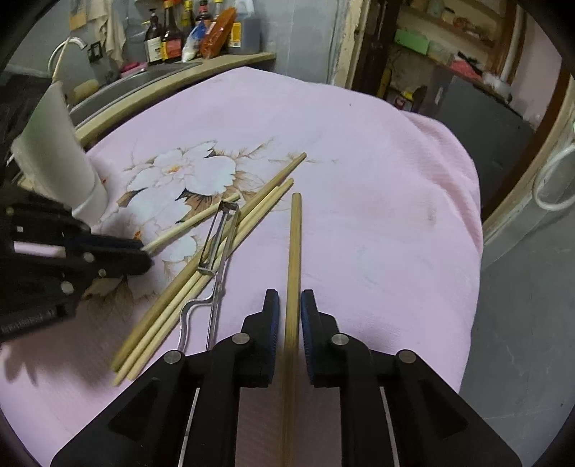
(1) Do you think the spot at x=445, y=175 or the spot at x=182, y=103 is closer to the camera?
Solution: The spot at x=445, y=175
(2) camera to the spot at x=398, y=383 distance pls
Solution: Around 5.5 cm
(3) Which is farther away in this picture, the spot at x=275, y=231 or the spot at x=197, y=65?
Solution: The spot at x=197, y=65
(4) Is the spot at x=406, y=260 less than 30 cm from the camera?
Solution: Yes
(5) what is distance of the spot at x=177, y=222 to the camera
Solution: Around 15.0 cm
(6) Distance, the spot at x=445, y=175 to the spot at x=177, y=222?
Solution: Around 25.9 cm
